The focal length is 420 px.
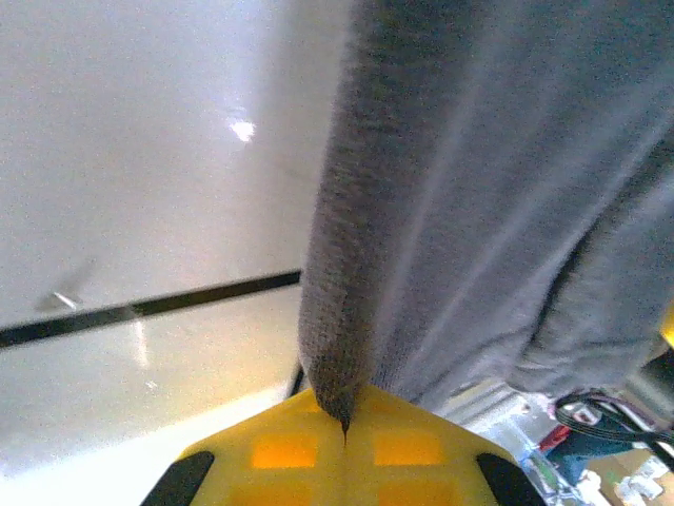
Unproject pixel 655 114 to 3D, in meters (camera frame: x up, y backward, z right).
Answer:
(0.035, -0.104, 0.081)

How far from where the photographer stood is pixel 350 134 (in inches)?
2.47

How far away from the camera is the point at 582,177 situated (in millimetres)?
116

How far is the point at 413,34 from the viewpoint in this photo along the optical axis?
0.06 meters

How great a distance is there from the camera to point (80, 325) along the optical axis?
2.30 inches

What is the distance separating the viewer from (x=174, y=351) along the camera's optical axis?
7.3 centimetres

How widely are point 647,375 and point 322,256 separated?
0.37 metres

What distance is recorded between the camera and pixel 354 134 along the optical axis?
63 mm

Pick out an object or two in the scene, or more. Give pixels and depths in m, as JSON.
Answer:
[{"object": "grey cloth", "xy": [420, 211], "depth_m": 0.080}]

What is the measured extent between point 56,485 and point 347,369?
0.198ft

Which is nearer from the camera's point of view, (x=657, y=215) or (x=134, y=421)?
(x=134, y=421)

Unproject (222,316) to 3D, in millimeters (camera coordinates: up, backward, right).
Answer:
(-11, -74, -20)

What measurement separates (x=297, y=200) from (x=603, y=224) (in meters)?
0.12

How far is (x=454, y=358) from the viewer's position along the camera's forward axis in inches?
5.99

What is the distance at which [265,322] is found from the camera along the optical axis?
82mm

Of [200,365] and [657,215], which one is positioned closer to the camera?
[200,365]

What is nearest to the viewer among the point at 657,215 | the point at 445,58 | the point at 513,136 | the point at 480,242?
the point at 445,58
